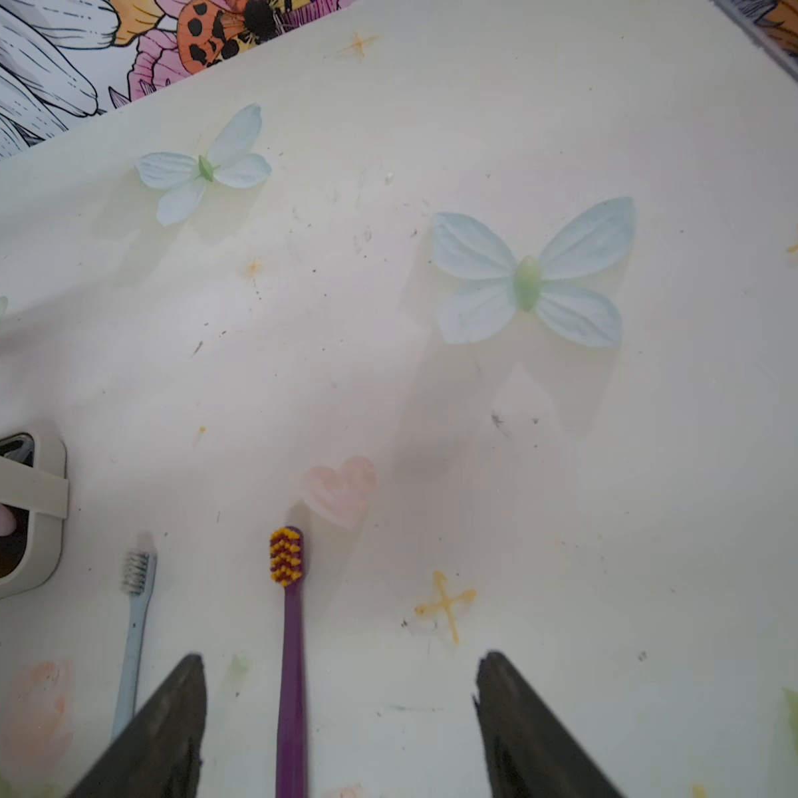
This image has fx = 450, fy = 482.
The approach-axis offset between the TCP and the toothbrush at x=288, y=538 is 3.8 in.
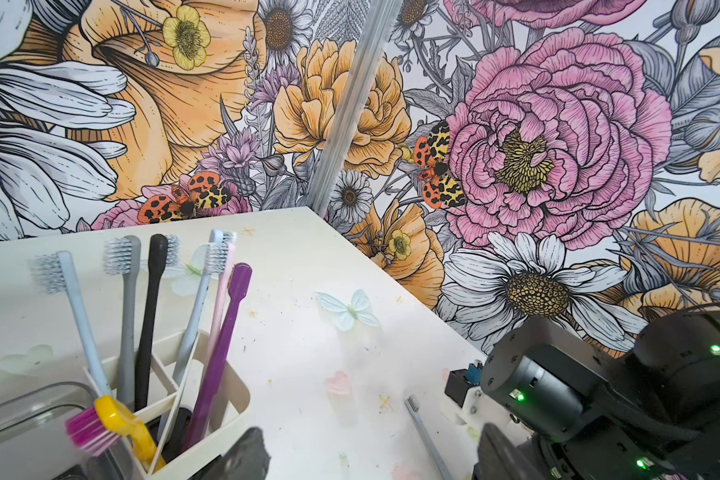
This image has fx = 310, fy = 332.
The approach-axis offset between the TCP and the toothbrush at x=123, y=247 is 3.8 in.
